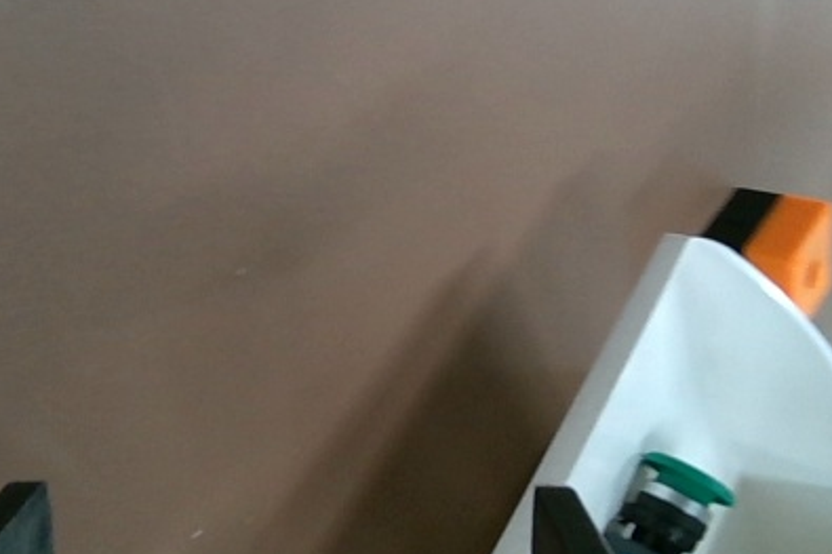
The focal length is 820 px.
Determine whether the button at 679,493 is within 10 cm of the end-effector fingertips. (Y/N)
N
